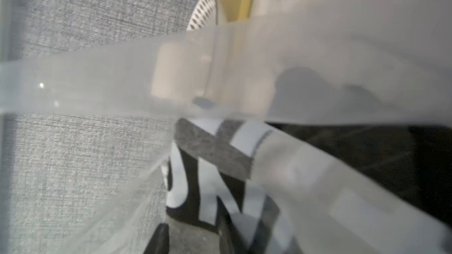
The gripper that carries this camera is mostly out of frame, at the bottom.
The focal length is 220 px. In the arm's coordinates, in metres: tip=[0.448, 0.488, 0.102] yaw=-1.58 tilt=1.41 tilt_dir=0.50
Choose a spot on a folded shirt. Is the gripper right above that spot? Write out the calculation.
Folded shirt: at (205, 193)
Going straight down, the gripper lands at: (209, 238)
Gap right in the picture ~ 0.012 m
Gap up in the picture ~ 0.015 m
Picture right, in the arm's axes = (cos(yaw), sin(yaw)) = (cos(-1.58), sin(-1.58)) = (-0.009, -1.000)
Picture up, in the arm's axes = (-sin(yaw), cos(yaw)) = (1.000, -0.009)
Move = gap right * picture right + gap up * picture up = 0.012 * (-0.009, -1.000) + 0.015 * (1.000, -0.009) = (0.015, -0.012) m
Goal = tip + move = (0.448, 0.488) + (0.015, -0.012) = (0.463, 0.476) m
Length of the move = sqrt(0.015**2 + (-0.012)**2) = 0.019 m
Lined up (within 0.02 m)? 0.019 < 0.02, so yes
